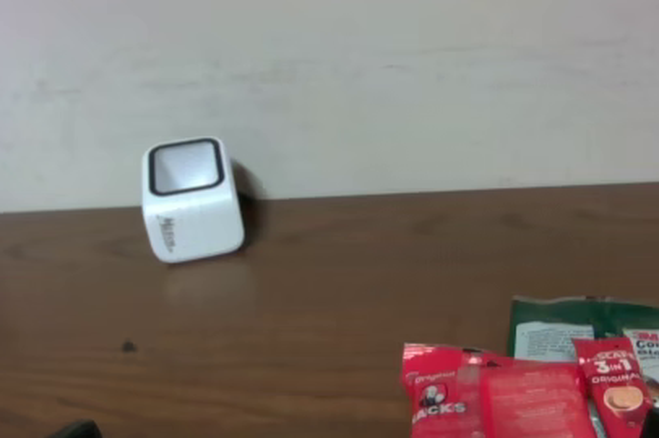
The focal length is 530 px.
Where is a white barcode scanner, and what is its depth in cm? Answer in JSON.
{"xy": [192, 206], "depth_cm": 48.3}
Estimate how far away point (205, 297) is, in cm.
45.9
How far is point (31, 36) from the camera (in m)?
0.551
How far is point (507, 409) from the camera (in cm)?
26.9
